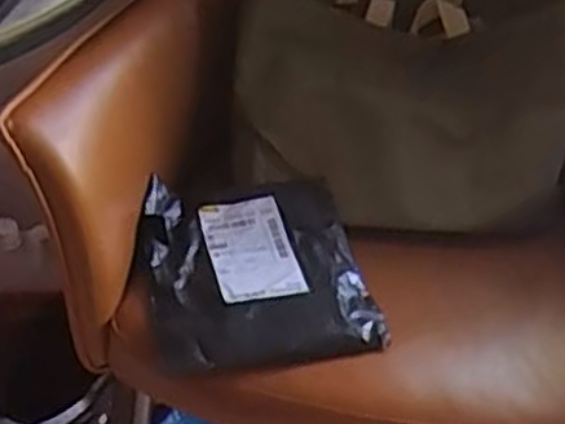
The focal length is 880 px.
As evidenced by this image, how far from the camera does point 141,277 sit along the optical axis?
758 millimetres

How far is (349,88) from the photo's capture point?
888 mm

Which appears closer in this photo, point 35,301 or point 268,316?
point 268,316

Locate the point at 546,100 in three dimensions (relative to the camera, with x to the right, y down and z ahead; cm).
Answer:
(25.8, -10.9, 87.9)

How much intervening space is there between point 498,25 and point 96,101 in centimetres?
42.4

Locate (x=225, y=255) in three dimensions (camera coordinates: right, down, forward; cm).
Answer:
(-5.1, 3.9, 78.0)

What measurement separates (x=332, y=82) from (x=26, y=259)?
1.748 feet

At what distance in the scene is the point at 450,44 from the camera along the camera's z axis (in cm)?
92.7

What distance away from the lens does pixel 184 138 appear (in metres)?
0.855

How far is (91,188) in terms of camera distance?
0.732 metres

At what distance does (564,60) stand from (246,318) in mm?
421

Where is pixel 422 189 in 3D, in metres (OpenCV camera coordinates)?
(0.139, -0.022, 0.884)

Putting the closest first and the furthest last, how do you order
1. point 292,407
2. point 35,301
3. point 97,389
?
point 292,407 < point 97,389 < point 35,301

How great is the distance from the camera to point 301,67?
0.875 meters

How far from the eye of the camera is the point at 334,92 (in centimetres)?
88.5

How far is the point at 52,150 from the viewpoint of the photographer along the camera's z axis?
67.3cm

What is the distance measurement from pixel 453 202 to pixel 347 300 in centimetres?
19.4

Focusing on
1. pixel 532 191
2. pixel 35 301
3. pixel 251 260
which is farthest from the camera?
pixel 35 301

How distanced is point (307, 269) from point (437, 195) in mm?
187

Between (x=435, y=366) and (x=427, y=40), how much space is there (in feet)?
1.200

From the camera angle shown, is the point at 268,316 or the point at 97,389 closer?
the point at 268,316

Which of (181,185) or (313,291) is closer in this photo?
(313,291)

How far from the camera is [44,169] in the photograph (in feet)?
2.195
